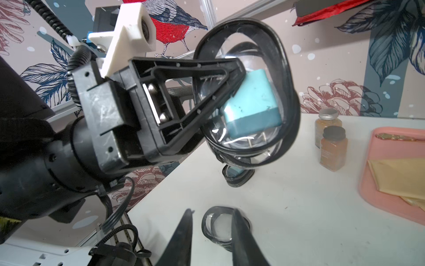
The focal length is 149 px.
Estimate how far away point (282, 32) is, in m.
0.575
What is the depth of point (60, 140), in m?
0.108
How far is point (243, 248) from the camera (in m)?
0.065
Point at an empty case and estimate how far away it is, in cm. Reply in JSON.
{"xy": [218, 226], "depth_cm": 38.0}
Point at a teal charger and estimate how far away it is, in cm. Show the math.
Location: (252, 104)
Edges: (223, 110), (274, 96)
Size in the image = √((274 - 223)² + (110 - 96)²) = 53 px
Physical size ≈ 3.9 cm
Depth = focal length × physical size / size in the image = 149 × 3.9 / 53 = 11.0 cm
